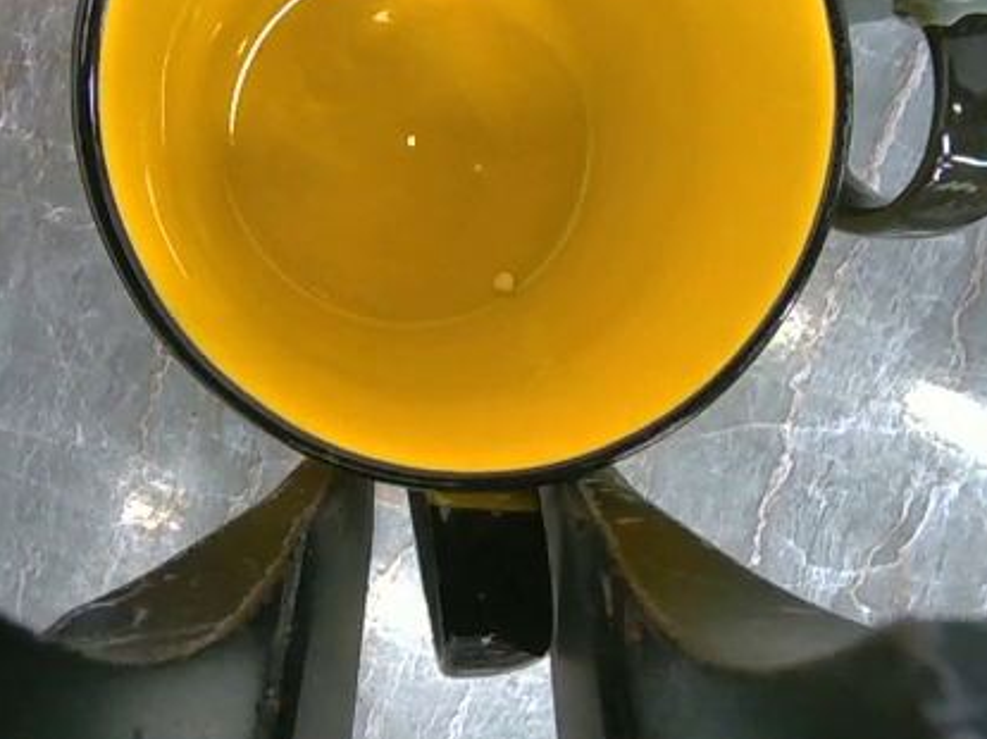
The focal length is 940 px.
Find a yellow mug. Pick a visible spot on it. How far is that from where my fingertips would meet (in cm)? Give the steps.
Where the fingertips would meet: pixel (456, 438), depth: about 14.9 cm
Yellow mug: pixel (466, 60), depth: about 16.2 cm
Forward = object depth - fingertip depth = 16.2 - 14.9 = 1.3 cm
Right of the fingertips: about 0.2 cm
Down from the fingertips: about -6.4 cm
Straight-line distance = sqrt(forward^2 + right^2 + down^2) = sqrt(1.3^2 + 0.2^2 + (-6.4)^2) = 6.5 cm
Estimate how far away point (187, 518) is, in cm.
18.8
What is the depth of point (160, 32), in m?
0.11
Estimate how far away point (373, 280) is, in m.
0.17
